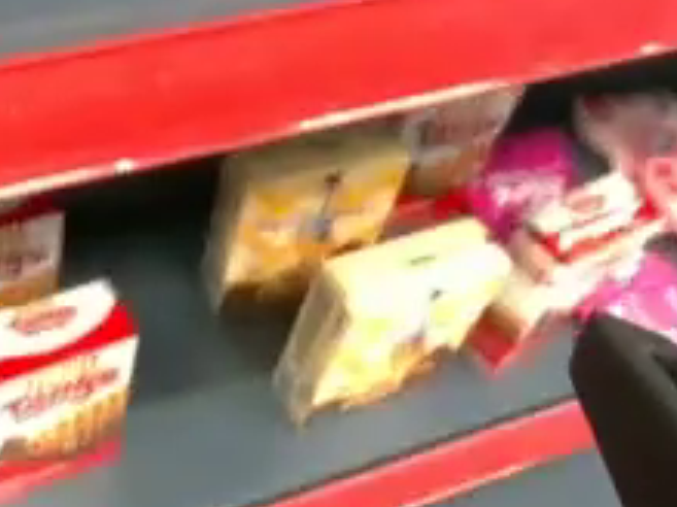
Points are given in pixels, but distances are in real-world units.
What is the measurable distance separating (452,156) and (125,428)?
35.3cm

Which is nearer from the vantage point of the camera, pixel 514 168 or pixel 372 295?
pixel 372 295

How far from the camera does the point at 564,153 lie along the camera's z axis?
3.208 ft

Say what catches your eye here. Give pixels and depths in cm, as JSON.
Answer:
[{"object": "small snack boxes", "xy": [51, 381], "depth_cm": 58.3}]

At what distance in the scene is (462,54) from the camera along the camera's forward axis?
39.2 centimetres

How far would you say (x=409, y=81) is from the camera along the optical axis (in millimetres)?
385

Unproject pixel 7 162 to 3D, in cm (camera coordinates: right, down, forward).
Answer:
(-10.5, -3.0, 31.6)

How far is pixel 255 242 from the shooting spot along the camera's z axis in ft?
2.44

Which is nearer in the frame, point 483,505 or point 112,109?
point 112,109

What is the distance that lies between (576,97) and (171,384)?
518 mm

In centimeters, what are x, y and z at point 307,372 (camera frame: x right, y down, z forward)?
(-2.4, 8.6, 73.0)

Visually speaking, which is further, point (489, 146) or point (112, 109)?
point (489, 146)

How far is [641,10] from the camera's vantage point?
42.8 centimetres

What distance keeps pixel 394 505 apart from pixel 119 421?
0.812 ft

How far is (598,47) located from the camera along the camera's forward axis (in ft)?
1.39

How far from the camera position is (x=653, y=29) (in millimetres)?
437

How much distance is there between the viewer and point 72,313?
1.945ft

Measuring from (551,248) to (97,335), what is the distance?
33.9cm
